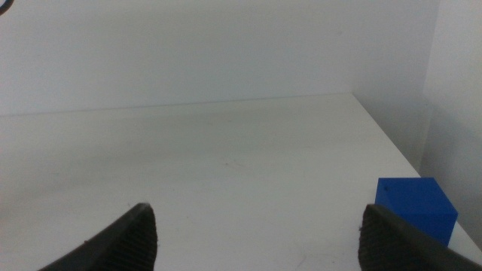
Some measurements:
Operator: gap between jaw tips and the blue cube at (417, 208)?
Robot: It measures 21.7 centimeters.
